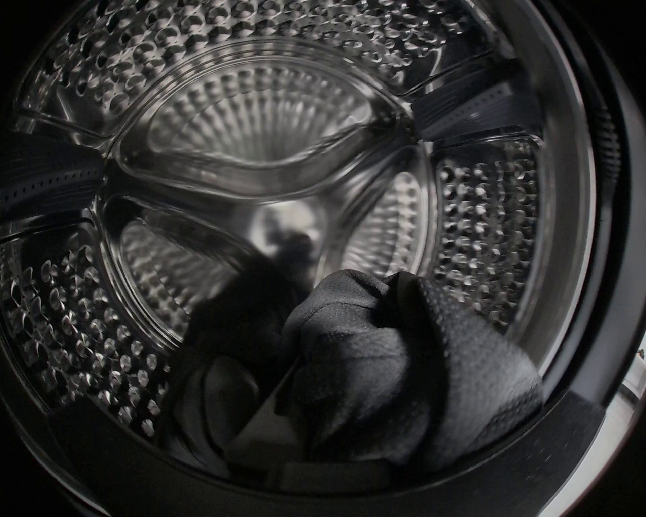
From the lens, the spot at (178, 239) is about 160 mm away.
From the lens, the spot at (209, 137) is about 141 mm away.
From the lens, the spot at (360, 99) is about 182 mm away.
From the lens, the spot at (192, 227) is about 158 mm away.
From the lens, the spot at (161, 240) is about 158 mm away.
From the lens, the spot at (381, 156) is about 213 mm away.
